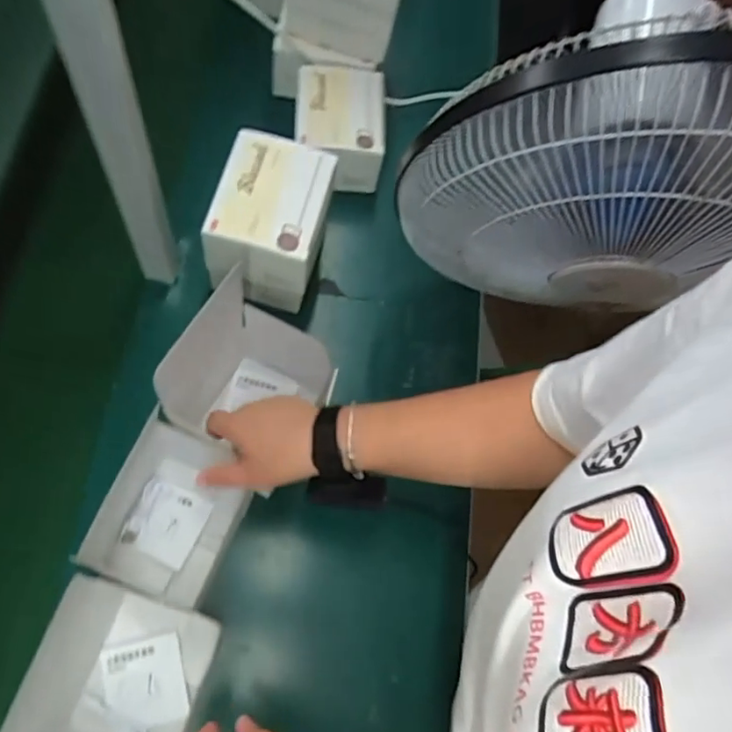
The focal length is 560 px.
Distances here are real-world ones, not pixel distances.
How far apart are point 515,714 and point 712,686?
0.301 ft

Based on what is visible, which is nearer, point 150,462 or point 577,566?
point 577,566

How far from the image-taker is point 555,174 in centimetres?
45.9

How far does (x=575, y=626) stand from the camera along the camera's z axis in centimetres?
25.8

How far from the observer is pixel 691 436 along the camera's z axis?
253 mm

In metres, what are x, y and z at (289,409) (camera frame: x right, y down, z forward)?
(-0.074, 0.044, 0.515)

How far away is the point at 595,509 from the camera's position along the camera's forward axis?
0.874ft

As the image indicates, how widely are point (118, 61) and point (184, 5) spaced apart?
36.7 cm

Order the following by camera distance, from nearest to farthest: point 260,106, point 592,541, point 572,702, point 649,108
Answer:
point 572,702, point 592,541, point 649,108, point 260,106

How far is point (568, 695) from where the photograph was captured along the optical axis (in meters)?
0.226

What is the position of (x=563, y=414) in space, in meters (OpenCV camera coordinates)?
(0.137, 0.039, 0.417)

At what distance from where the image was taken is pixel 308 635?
702 millimetres

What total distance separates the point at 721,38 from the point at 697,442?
0.271 metres

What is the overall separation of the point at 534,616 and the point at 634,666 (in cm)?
7.0

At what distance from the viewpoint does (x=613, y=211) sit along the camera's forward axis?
0.477 metres

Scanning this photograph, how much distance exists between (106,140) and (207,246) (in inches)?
5.37

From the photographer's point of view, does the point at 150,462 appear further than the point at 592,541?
Yes

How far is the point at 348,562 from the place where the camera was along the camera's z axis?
71.2cm

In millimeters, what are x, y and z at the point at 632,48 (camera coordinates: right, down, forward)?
(160, -190, 400)

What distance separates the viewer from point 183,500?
0.587 m

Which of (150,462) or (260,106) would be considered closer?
(150,462)

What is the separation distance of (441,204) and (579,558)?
356 mm

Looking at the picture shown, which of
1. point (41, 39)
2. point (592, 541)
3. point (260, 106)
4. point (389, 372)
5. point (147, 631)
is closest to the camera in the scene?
point (592, 541)
